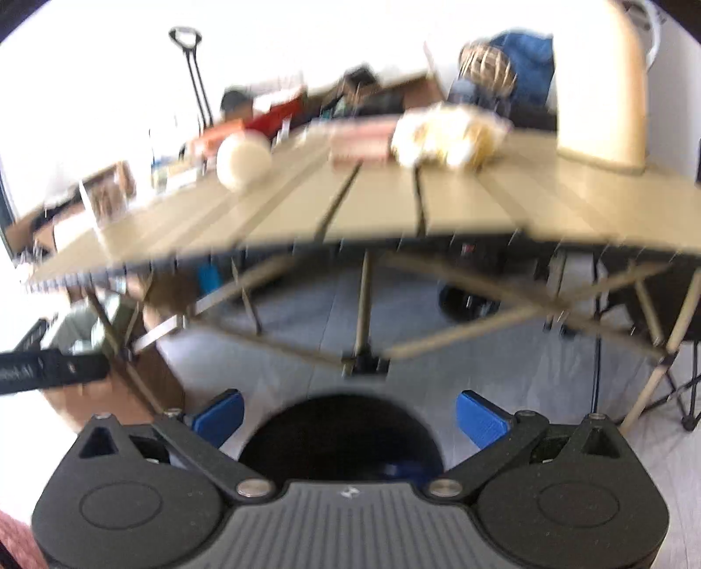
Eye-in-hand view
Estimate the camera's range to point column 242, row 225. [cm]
That's 22.5 centimeters.
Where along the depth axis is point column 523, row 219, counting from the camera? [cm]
Maybe 16.7 centimeters.
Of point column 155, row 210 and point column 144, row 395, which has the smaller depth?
Point column 155, row 210, it seems.
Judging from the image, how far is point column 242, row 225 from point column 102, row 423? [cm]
My estimate is 18.3 centimeters.
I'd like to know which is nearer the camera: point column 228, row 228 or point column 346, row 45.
Point column 228, row 228, by the look of it.
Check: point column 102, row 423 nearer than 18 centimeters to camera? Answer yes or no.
Yes
